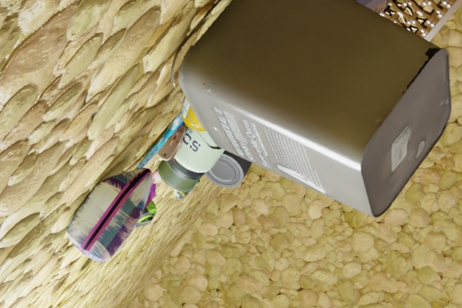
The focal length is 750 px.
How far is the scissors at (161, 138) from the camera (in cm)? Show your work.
Edges: (183, 116), (139, 168)
Real size parallel to the image plane ≈ 9.6 cm
Apparent size = √((183 - 139)² + (168 - 116)²) = 68 px
Depth = focal length · real size / apparent size = 750 · 9.6 / 68 = 105.9 cm
